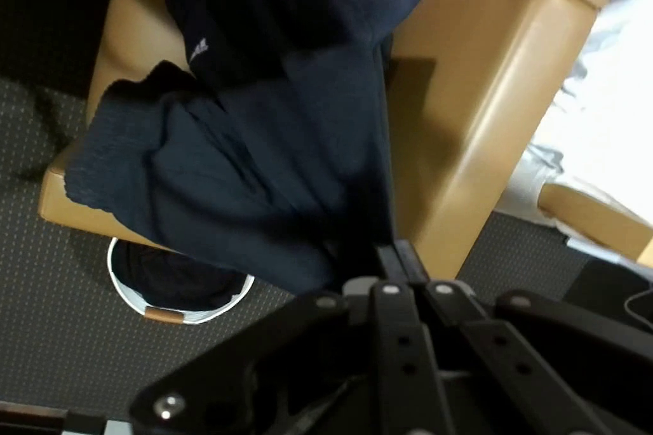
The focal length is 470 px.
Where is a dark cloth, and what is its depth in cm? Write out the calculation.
Pixel: (178, 283)
Edges: (112, 267), (233, 295)
Apparent size = √((233 − 112)² + (295 − 267)²) = 124 px
Real size ≈ 35.6 cm
Distance = focal length × real size ÷ apparent size = 470 × 35.6 ÷ 124 = 134.9 cm
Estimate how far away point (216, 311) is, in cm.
140.9
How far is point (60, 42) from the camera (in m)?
1.310
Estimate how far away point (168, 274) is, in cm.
131.7
